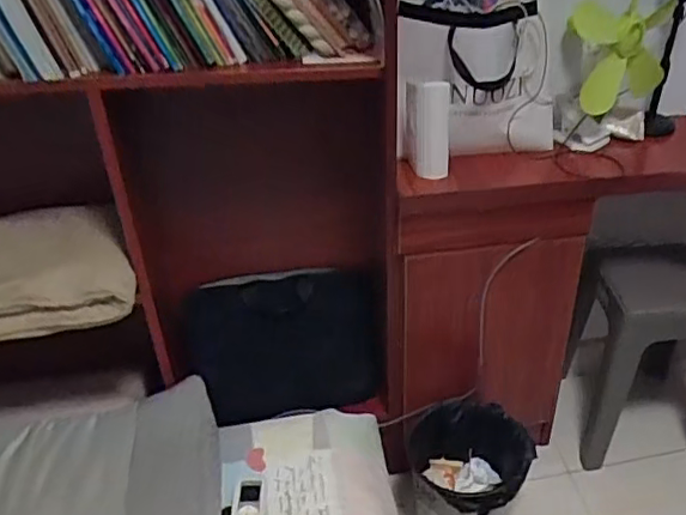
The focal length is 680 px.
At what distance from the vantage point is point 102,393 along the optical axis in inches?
61.95

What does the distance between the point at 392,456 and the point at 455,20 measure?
3.109ft

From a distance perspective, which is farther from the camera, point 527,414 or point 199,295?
point 527,414

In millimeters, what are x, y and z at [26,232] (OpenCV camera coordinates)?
(-510, -39, 1210)

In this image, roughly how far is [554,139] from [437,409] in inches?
25.39

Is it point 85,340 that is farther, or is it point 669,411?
point 669,411

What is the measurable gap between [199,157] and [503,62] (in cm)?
59.8

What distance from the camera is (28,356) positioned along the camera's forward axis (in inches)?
58.21

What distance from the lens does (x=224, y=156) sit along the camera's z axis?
1325 mm

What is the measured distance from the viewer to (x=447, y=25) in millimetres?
1171

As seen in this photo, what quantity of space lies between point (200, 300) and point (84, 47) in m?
0.554

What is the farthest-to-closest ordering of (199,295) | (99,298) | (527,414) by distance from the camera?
(527,414) > (199,295) > (99,298)

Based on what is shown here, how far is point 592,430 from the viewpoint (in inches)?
66.58

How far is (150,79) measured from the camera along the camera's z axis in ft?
3.609

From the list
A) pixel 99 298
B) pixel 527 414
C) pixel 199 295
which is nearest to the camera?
pixel 99 298

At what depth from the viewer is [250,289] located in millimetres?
1488

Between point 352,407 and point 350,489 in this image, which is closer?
point 350,489

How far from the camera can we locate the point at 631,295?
5.432 ft

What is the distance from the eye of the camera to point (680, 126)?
4.734 ft

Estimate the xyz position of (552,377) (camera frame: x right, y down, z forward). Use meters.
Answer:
(0.505, 0.291, 1.572)

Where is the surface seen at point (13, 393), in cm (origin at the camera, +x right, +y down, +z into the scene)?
(-67.6, 28.6, 153.4)

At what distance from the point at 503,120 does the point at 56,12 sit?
0.759 meters

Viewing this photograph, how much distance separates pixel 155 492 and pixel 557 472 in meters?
0.957
